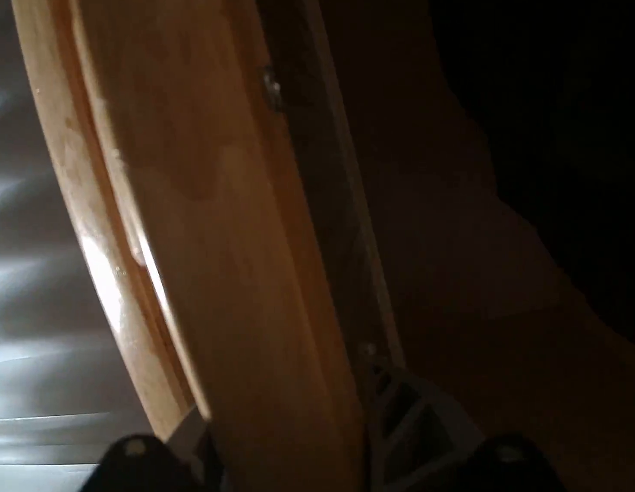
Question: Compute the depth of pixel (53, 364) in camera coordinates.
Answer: about 1.107m

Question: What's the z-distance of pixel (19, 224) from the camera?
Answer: about 1.048m

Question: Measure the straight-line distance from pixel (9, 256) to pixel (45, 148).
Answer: about 0.327m

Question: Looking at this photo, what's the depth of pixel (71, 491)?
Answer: about 1.169m

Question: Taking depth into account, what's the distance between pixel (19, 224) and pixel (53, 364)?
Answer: about 0.390m

